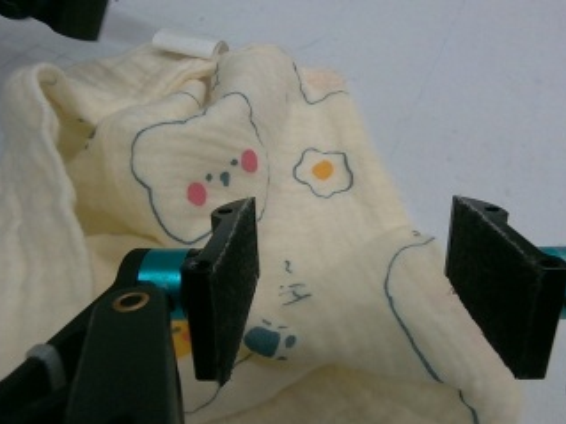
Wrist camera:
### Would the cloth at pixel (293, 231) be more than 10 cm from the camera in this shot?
Yes

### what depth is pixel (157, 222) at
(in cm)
Approximately 12.9 cm

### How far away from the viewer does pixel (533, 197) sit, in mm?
Approximately 172 mm

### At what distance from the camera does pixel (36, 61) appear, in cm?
Approximately 22.4 cm

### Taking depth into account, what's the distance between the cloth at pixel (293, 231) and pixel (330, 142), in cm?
Approximately 4.9 cm

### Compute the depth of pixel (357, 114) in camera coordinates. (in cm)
Approximately 19.9 cm

